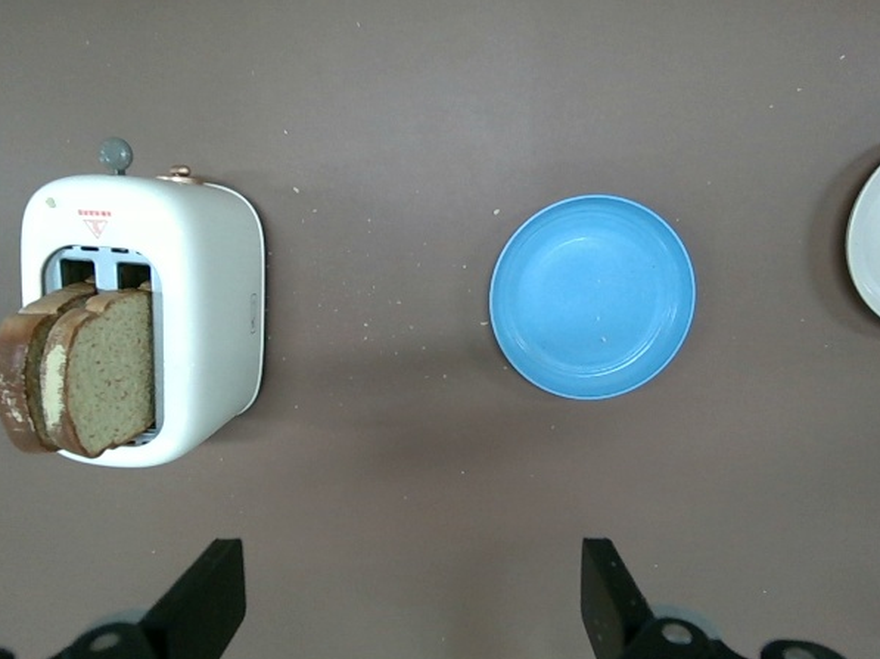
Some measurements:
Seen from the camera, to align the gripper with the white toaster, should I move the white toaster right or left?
right
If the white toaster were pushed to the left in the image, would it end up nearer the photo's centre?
no
